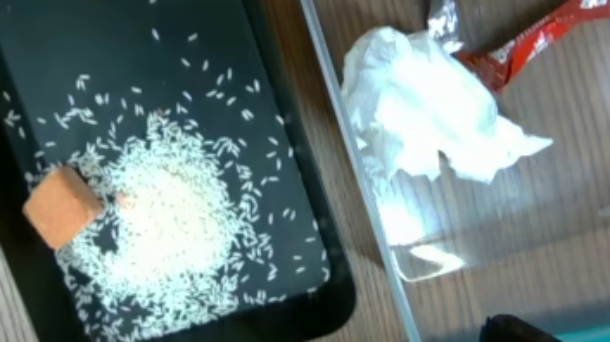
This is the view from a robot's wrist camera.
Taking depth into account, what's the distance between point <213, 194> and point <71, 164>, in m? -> About 0.090 metres.
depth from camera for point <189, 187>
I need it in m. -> About 0.340 metres.
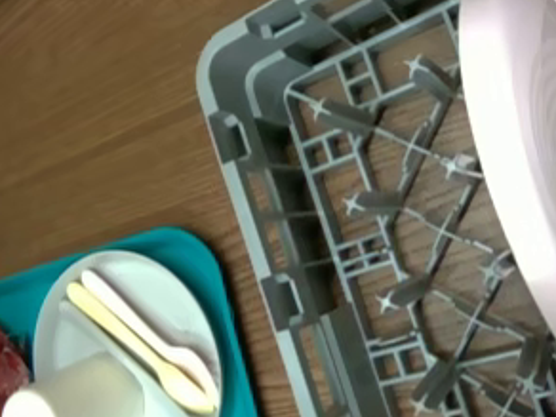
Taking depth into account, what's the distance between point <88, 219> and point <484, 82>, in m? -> About 0.342 metres.
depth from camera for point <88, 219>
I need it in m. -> About 0.516 metres.
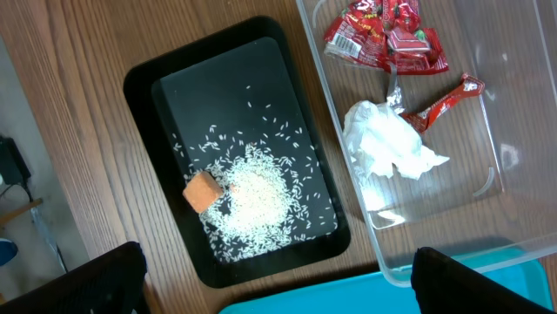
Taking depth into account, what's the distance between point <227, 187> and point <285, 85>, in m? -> About 0.140 metres.
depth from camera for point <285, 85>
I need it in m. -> About 0.328 metres.
